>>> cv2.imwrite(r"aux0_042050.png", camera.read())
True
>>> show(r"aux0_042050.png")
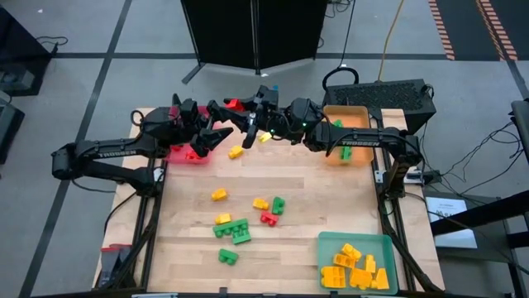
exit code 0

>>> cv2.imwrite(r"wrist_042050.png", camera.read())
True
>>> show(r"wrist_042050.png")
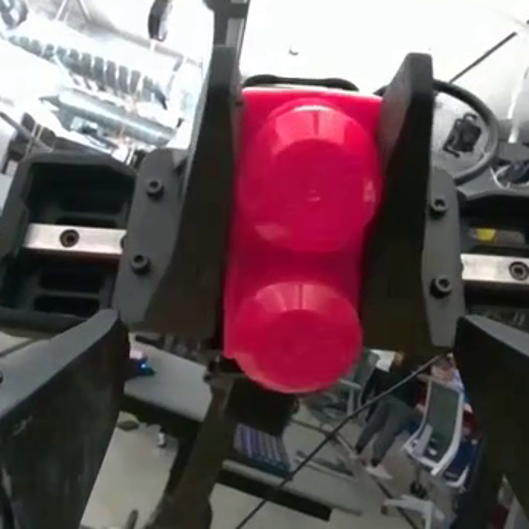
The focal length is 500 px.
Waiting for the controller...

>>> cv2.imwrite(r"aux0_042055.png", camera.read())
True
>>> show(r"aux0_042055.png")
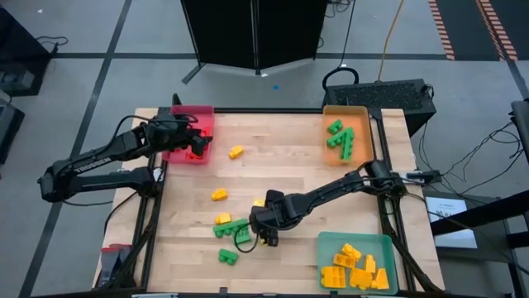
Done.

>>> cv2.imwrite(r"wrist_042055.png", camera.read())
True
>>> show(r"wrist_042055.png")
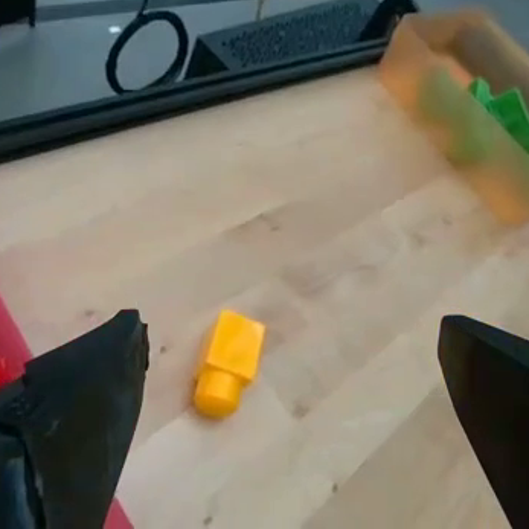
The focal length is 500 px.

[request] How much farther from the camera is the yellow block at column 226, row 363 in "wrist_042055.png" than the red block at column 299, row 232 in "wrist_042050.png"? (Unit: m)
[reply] 0.197 meters
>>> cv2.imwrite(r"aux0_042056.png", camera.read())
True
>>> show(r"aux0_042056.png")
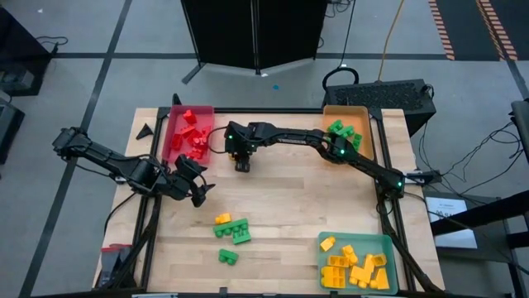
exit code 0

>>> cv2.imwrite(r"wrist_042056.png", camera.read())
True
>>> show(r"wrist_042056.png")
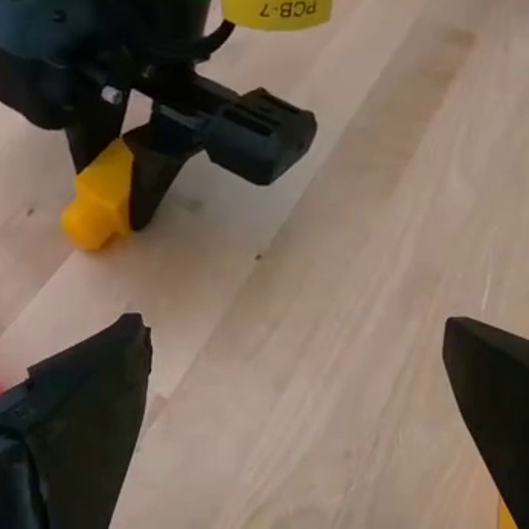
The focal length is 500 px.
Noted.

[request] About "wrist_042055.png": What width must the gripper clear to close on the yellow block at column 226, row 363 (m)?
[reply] 0.035 meters
